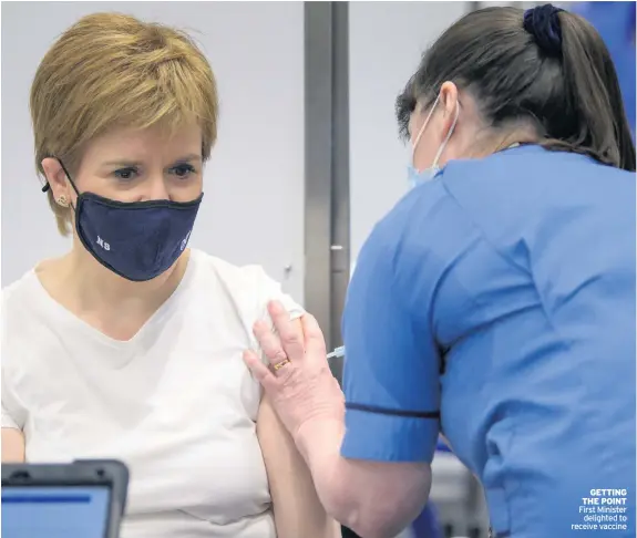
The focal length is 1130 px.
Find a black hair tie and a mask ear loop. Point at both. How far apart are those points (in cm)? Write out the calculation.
Black hair tie: pixel (544, 28), depth ~ 96.2 cm
Mask ear loop: pixel (423, 128), depth ~ 102.6 cm
Offset across the image ~ 12.4 cm
Depth offset = 102.6 - 96.2 = 6.4 cm
Straight-line distance = sqrt(offset across the image**2 + depth offset**2) = sqrt(12.4**2 + 6.4**2) = 14.0 cm
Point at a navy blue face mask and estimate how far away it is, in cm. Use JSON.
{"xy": [134, 233], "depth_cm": 110.5}
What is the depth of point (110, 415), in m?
1.12
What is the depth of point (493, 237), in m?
0.90
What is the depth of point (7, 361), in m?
1.13
